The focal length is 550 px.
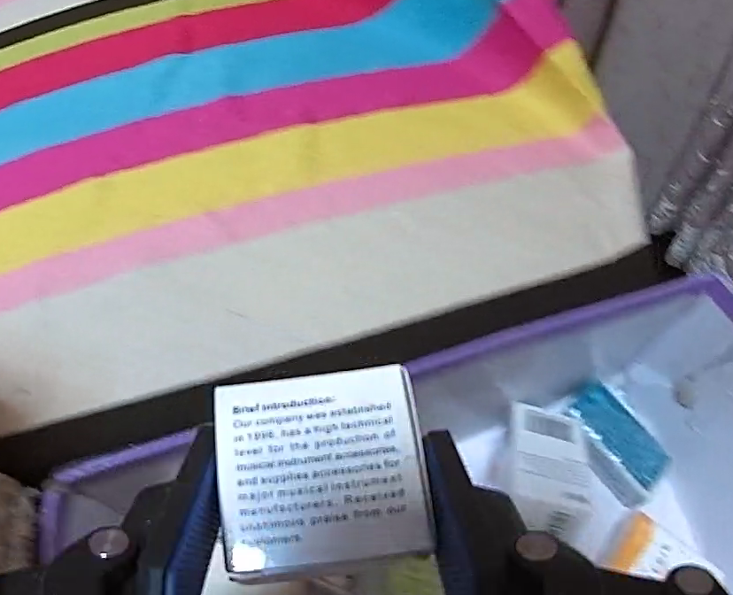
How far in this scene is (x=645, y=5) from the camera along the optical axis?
0.559m

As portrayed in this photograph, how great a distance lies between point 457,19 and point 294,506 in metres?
0.314

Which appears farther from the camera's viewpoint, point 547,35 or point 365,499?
point 547,35

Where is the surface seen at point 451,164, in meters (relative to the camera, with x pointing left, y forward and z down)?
(-0.043, 0.262, -0.065)

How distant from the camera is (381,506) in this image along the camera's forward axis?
0.315 ft

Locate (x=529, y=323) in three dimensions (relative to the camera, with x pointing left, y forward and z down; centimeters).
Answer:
(-6.5, 21.1, 1.0)

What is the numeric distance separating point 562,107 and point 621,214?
0.253 ft

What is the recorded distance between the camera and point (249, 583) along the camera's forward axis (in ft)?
0.308

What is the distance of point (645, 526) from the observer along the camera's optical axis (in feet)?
0.779

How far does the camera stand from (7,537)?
0.454ft

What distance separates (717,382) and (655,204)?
836 millimetres

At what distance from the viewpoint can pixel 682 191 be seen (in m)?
0.882

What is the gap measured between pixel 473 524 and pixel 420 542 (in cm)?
1.5

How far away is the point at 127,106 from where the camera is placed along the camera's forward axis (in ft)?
0.916

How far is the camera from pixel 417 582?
0.232m

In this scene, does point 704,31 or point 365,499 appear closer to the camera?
point 365,499

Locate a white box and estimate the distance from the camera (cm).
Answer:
(319,470), 9.9 cm

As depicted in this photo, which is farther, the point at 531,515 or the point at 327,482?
the point at 531,515
